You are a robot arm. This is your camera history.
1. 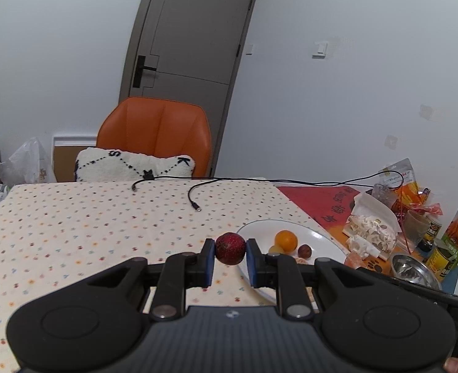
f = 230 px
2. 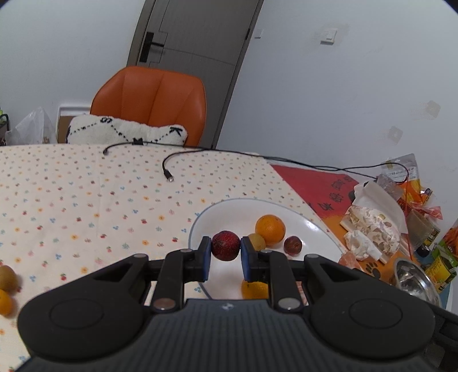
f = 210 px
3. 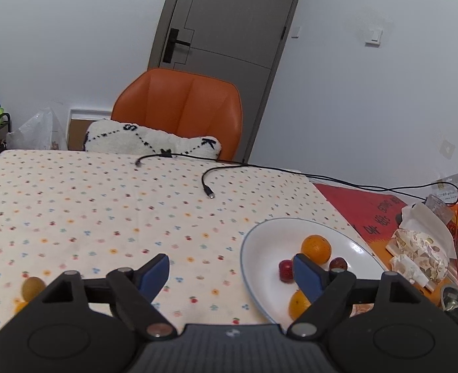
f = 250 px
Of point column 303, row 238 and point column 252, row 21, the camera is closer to point column 303, row 238.
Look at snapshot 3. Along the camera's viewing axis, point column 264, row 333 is 56 mm out.
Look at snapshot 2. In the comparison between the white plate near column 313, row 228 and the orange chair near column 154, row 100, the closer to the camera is the white plate.
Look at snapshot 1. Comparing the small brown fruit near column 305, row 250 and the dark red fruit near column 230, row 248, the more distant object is the small brown fruit.
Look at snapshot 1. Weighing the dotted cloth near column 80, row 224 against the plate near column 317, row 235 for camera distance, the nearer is the dotted cloth.
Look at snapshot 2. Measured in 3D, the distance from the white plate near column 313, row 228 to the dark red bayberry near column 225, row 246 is 196 mm.
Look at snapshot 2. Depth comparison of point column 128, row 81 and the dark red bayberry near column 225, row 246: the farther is point column 128, row 81.
